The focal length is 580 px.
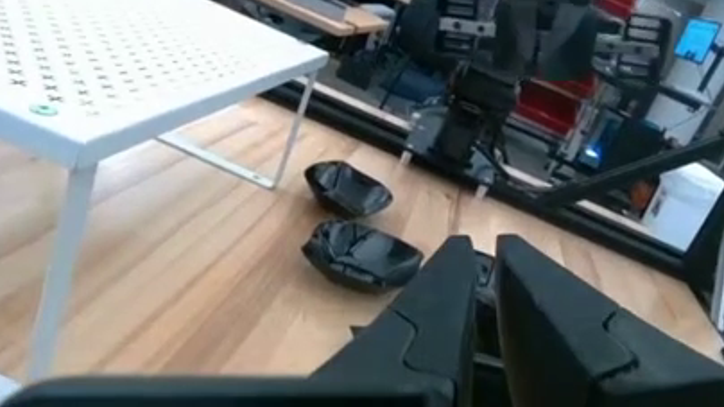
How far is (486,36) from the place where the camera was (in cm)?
45.9

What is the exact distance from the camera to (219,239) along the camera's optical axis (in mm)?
452

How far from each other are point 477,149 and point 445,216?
167mm

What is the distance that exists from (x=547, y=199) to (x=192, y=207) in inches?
18.25

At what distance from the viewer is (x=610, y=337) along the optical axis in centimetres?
6.4

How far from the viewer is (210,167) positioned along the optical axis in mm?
552

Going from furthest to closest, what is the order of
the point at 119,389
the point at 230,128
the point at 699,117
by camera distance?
the point at 699,117, the point at 230,128, the point at 119,389

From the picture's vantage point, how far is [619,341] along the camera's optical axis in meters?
0.06

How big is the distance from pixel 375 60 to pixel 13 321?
2780 mm

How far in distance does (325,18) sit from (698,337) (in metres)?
2.01

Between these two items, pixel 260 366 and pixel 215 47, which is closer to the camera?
pixel 260 366

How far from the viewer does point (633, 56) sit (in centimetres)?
41.6

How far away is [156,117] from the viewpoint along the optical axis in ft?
0.88

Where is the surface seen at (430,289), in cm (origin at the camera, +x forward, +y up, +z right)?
(8.1, -1.2, 1.0)

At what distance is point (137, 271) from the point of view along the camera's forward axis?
0.39 metres

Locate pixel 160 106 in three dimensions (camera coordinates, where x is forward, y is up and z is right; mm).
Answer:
(274, 44, -90)

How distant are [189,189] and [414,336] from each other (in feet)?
1.51

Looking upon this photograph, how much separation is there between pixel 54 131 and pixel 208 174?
0.32 meters

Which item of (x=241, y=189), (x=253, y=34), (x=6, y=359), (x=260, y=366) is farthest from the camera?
(x=241, y=189)

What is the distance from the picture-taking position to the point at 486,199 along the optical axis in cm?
73.3

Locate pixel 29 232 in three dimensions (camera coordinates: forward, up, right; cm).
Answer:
(39.0, -1.7, -20.5)

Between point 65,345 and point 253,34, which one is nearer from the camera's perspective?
point 65,345

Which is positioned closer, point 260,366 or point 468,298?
point 468,298
